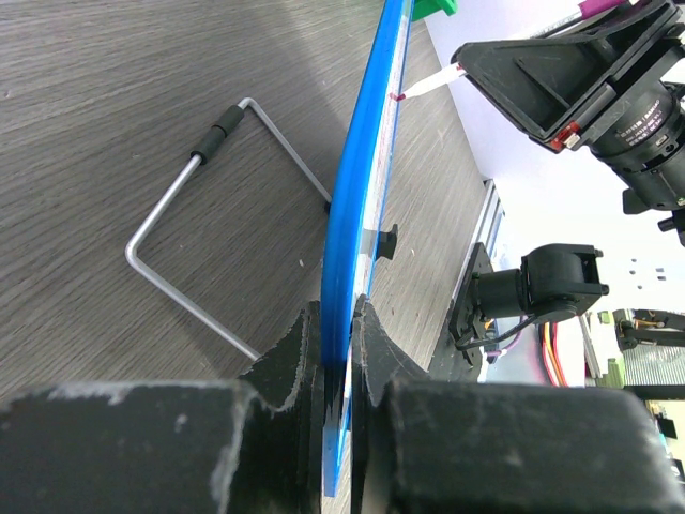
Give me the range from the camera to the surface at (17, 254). 16.1 cm
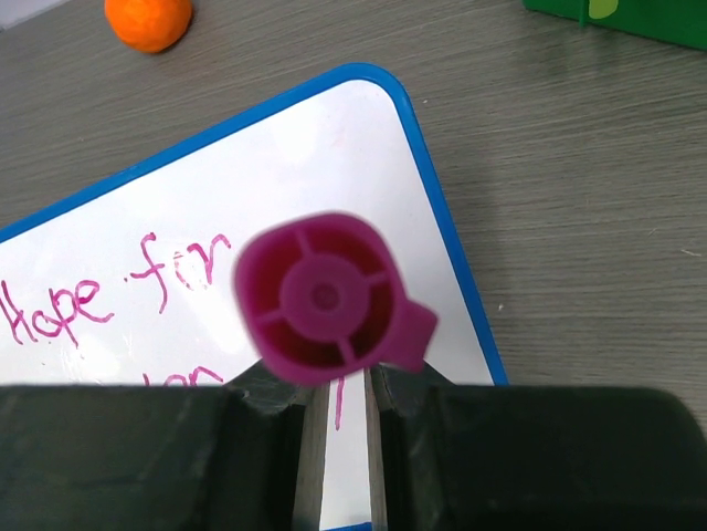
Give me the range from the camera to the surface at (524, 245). 24.9 cm
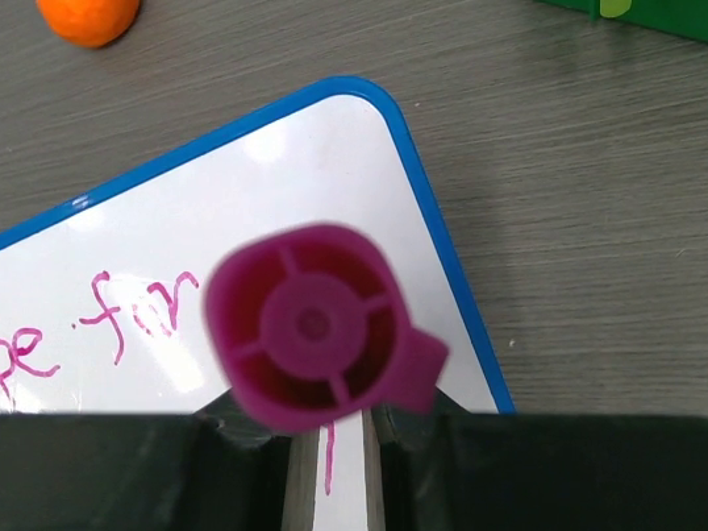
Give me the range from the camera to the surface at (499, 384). 18.9 cm
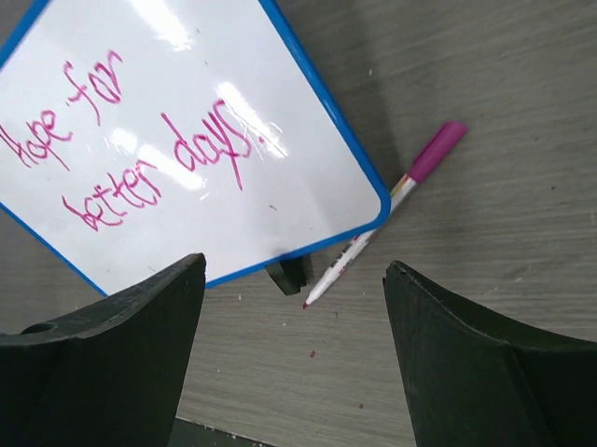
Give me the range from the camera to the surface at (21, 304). 54.3 cm
